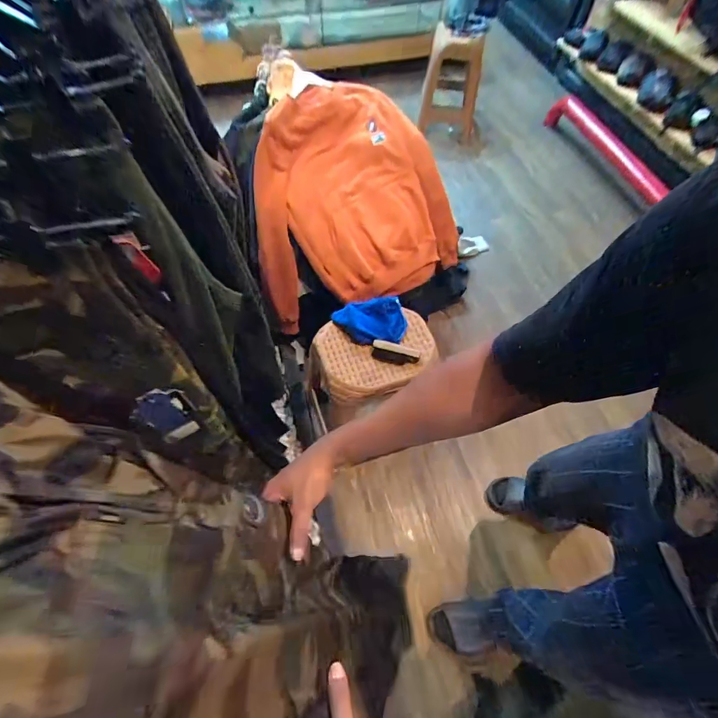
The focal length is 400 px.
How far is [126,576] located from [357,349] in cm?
82.9

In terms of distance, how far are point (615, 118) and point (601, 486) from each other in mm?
2082

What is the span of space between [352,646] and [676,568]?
0.379m

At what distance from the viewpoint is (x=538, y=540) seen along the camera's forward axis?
122.6cm

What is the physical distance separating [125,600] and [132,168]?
377 millimetres

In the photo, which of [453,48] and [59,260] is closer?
[59,260]

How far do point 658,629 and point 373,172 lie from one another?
118.0cm

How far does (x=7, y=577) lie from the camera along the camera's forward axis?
21.0 centimetres

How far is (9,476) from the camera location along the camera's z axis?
0.242 m

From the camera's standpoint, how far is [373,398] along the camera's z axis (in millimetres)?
1037

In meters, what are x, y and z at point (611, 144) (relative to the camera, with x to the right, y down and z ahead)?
(1.254, -1.068, 2.003)

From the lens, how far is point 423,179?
138.8 centimetres

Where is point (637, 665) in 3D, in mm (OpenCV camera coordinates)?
(395, 435, 572)

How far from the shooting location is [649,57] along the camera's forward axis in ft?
6.373

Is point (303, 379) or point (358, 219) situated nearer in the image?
point (358, 219)

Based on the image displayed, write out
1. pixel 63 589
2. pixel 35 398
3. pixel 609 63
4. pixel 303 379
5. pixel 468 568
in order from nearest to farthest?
pixel 63 589
pixel 35 398
pixel 468 568
pixel 303 379
pixel 609 63

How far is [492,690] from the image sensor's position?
3.394ft

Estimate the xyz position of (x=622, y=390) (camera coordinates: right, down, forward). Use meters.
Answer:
(0.238, 0.028, 0.364)

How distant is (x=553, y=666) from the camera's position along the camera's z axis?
2.524 feet

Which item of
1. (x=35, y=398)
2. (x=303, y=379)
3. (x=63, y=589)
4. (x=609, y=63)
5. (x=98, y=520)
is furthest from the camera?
(x=609, y=63)

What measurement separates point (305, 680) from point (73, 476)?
0.301 metres

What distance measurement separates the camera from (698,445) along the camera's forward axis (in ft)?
1.038
